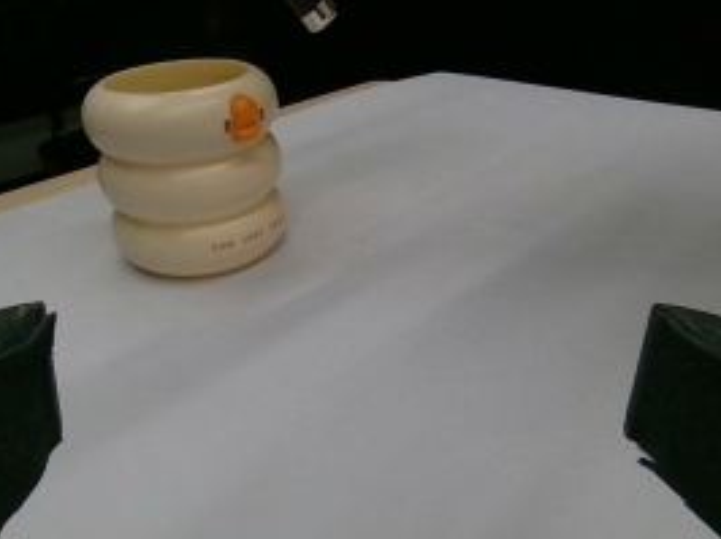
The width of the cup is 9.5 cm.
Relative to the camera, the cup sits at a depth of 27.7 cm.
